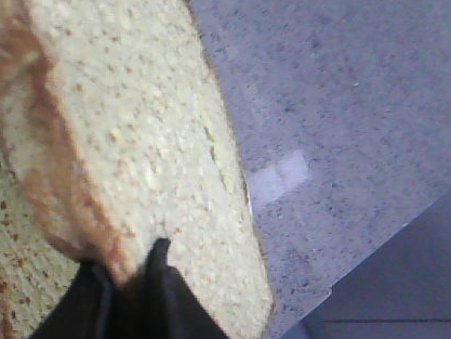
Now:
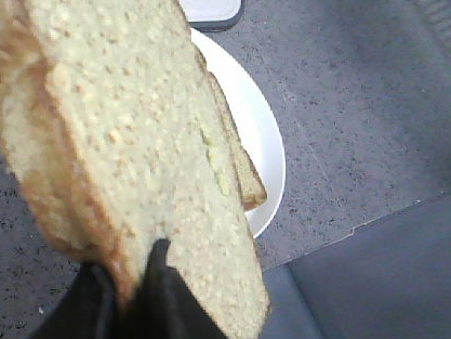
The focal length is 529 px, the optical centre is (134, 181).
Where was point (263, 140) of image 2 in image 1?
hidden
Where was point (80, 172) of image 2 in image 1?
moved
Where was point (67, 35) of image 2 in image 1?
moved
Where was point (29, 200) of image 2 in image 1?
moved
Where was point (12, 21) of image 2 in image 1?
moved
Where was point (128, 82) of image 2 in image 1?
moved
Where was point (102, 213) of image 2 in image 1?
moved
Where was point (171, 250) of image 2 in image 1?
moved
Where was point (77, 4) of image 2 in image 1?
moved
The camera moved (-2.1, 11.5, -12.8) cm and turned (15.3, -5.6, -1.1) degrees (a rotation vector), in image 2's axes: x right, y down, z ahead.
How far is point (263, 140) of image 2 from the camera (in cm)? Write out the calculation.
Match in image 1: hidden, so can't triangulate
Estimated depth: about 39.6 cm
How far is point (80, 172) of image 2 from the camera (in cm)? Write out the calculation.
Match in image 1: it moved, so can't triangulate
Estimated depth: about 10.5 cm
